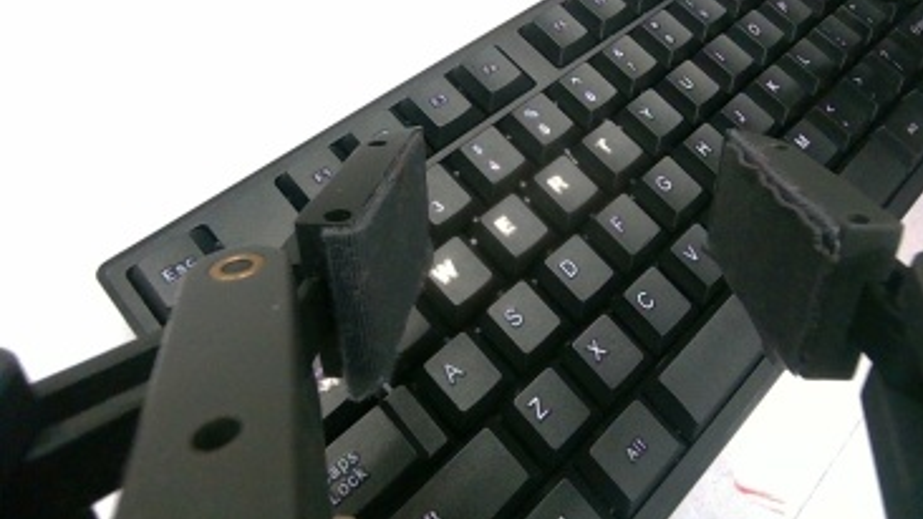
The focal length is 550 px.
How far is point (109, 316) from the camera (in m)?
0.135
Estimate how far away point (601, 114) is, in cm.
16.1
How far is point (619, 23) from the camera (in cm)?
17.8
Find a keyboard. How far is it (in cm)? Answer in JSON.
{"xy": [583, 379], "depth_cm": 12.8}
